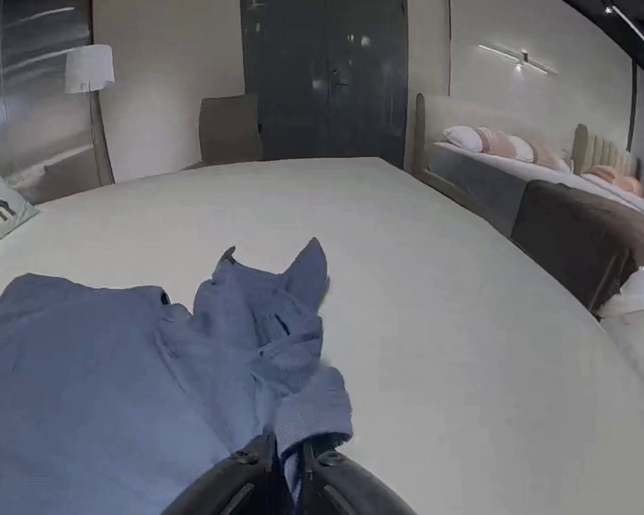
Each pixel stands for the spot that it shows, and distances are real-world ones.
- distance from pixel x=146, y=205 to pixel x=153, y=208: 58 millimeters
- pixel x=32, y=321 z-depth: 223 millimeters
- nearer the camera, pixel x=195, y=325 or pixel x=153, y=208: pixel x=195, y=325
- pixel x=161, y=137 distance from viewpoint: 2283 millimeters
